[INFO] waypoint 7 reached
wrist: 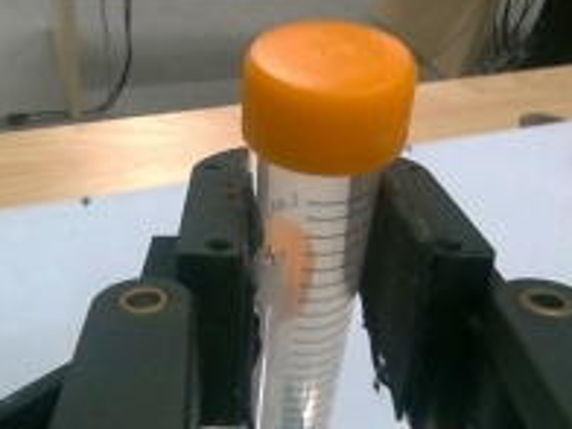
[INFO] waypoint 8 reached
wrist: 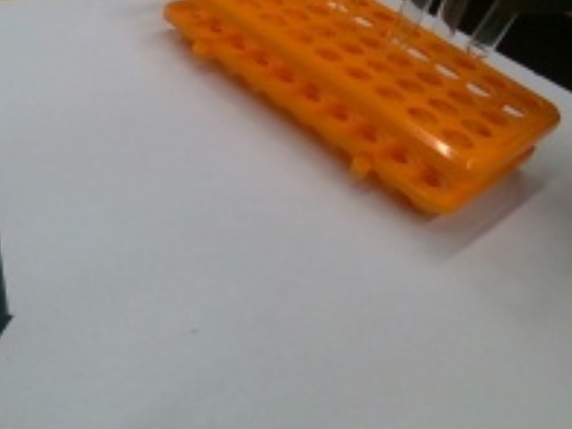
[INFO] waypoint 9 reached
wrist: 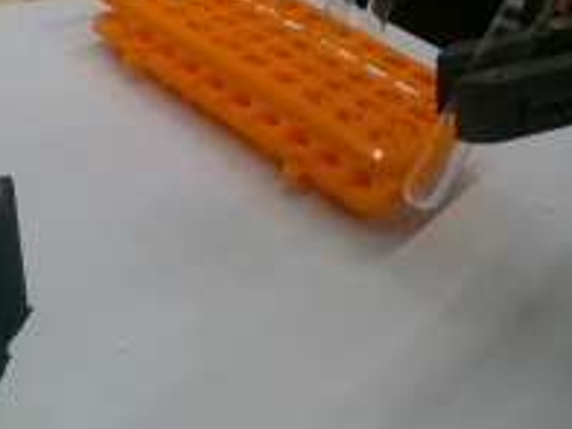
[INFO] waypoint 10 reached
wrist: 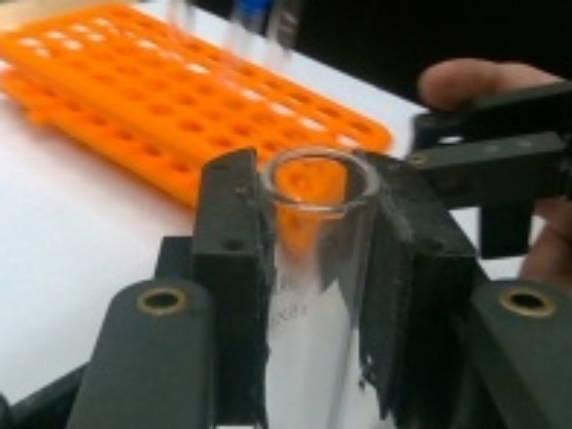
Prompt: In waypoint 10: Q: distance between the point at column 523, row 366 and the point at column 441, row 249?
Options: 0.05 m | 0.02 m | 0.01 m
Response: 0.02 m

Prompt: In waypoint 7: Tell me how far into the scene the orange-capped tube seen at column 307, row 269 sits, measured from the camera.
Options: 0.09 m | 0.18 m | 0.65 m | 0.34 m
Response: 0.09 m

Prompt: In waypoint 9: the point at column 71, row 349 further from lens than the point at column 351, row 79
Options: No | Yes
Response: No

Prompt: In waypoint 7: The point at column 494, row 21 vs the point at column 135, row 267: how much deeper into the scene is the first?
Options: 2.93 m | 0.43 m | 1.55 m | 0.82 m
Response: 1.55 m

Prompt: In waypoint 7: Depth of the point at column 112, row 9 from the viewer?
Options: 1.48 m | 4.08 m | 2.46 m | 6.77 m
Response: 1.48 m

